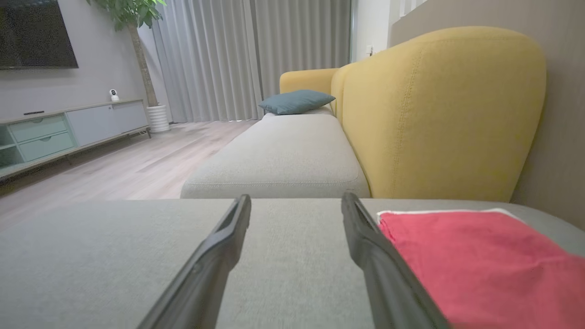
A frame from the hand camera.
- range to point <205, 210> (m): 0.42
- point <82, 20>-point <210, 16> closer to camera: point <82, 20>
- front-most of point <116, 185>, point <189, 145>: point <116, 185>
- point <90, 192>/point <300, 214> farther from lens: point <90, 192>
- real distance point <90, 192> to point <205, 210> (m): 1.57
